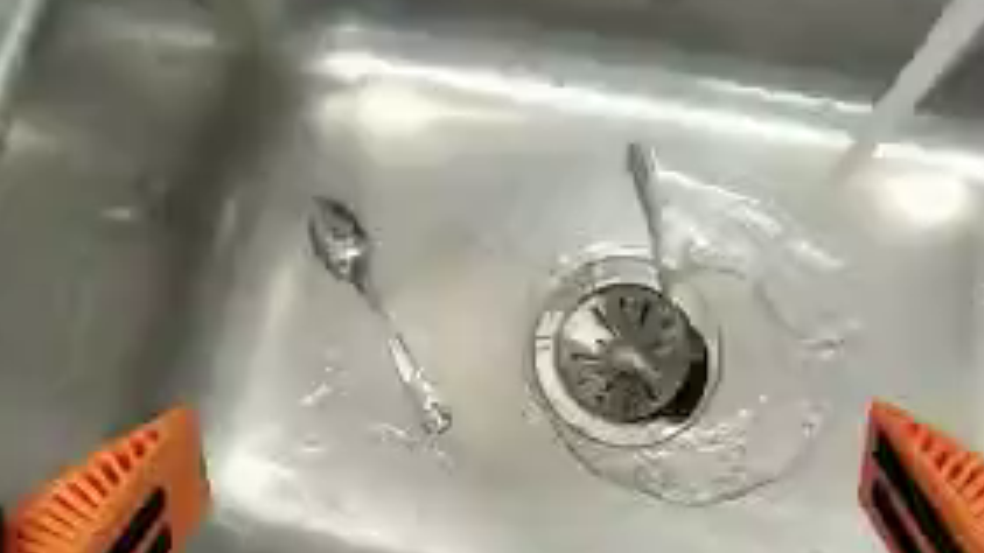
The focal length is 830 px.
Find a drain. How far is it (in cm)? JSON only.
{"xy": [621, 355], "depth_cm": 50.4}
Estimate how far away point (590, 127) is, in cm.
52.3
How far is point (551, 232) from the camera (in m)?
0.516
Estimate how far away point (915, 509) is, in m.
0.155
